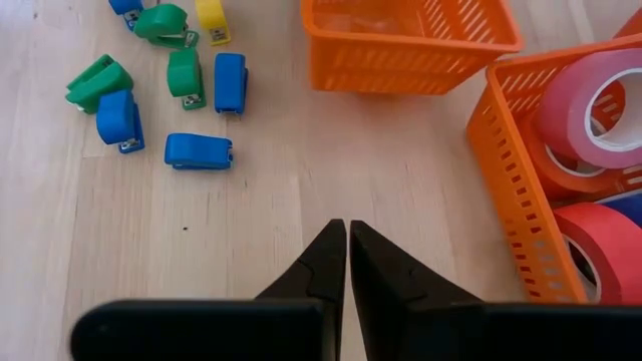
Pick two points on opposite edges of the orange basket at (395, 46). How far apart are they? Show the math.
Physical span ≈ 10.7 cm
Opposite edges: (311, 47), (522, 47)
Apparent span = 522 - 311 = 211 px
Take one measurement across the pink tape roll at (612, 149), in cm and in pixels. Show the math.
Physical span ≈ 5.6 cm
Opposite edges: (589, 55), (589, 162)
Apparent span = 162 - 55 = 107 px
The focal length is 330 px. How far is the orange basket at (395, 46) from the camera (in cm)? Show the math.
Distance = focal length · physical span / apparent span = 330 · 10.7 / 211 = 16.7 cm
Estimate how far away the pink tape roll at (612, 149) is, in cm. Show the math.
Distance = focal length · physical span / apparent span = 330 · 5.6 / 107 = 17.3 cm
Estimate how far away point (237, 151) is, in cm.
21.6
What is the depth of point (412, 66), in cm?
17.8
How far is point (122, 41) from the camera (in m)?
0.235
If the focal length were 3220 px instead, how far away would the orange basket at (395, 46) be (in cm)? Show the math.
Distance = focal length · physical span / apparent span = 3220 · 10.7 / 211 = 163.3 cm
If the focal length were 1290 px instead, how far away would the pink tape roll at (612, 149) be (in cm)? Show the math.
Distance = focal length · physical span / apparent span = 1290 · 5.6 / 107 = 67.5 cm
